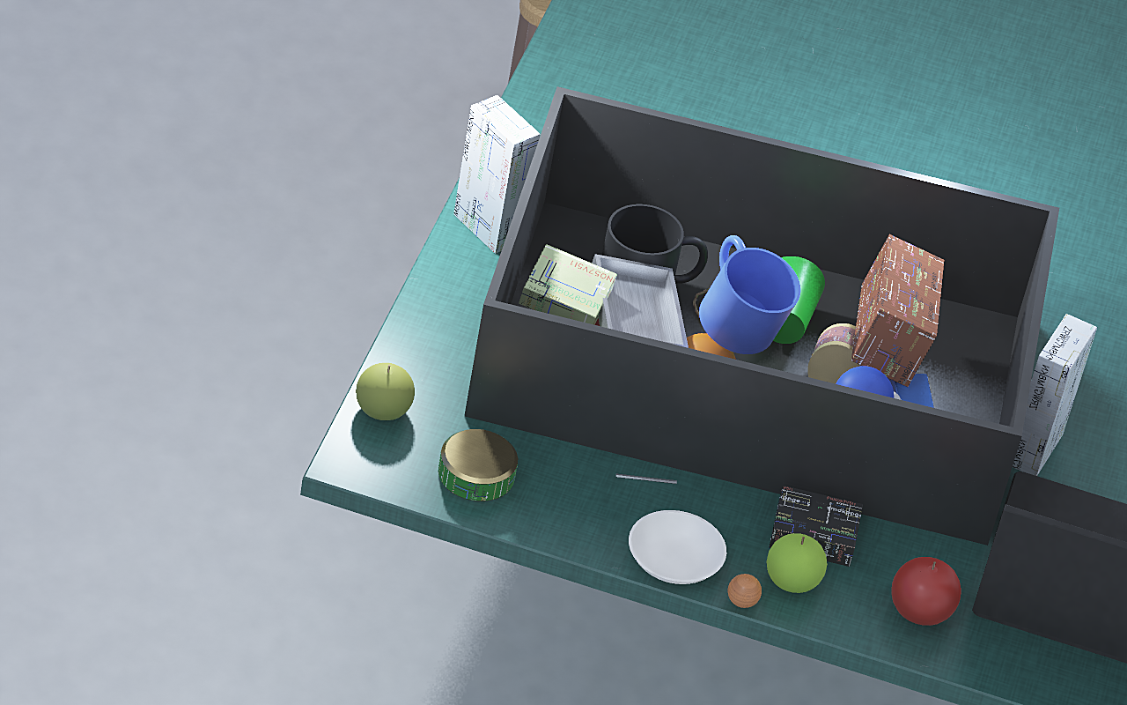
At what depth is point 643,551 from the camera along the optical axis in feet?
13.442

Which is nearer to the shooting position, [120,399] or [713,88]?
[713,88]

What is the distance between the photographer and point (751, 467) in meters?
4.186

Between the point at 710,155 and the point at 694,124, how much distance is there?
46mm

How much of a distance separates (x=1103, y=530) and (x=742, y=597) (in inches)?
17.75

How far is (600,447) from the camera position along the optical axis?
421.2cm

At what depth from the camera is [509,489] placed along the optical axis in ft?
13.579

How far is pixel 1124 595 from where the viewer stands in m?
3.979

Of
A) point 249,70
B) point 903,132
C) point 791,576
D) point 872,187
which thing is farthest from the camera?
point 249,70

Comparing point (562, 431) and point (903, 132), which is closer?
point (562, 431)

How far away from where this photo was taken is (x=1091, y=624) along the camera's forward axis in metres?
4.046

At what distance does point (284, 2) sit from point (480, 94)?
1.165ft

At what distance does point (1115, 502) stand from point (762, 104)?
0.760m

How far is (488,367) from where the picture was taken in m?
4.168

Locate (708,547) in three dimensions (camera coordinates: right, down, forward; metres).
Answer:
(0.158, 0.212, 4.110)

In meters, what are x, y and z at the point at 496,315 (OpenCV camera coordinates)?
(-0.073, -0.040, 4.116)

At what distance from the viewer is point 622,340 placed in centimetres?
410.2
